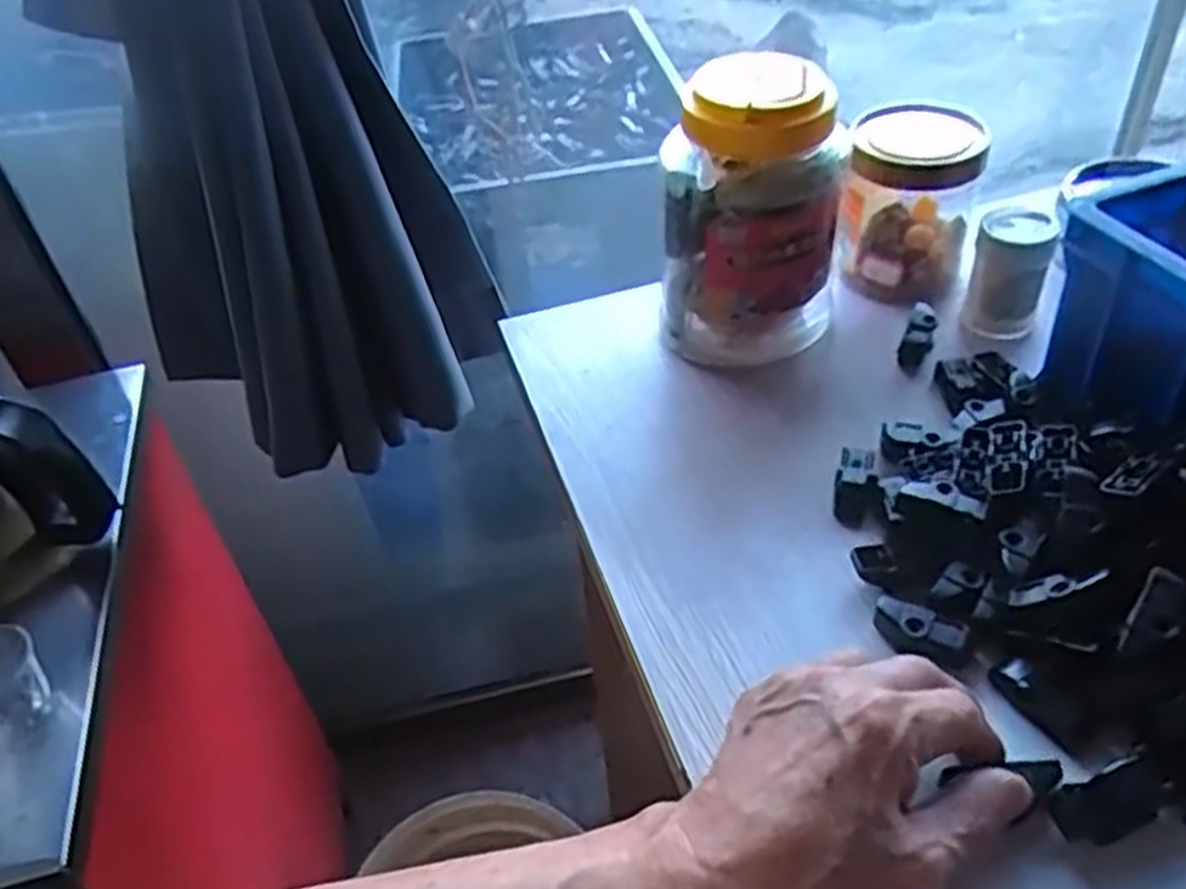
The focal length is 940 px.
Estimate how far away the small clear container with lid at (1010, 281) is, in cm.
59.1
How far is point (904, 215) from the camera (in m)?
0.592
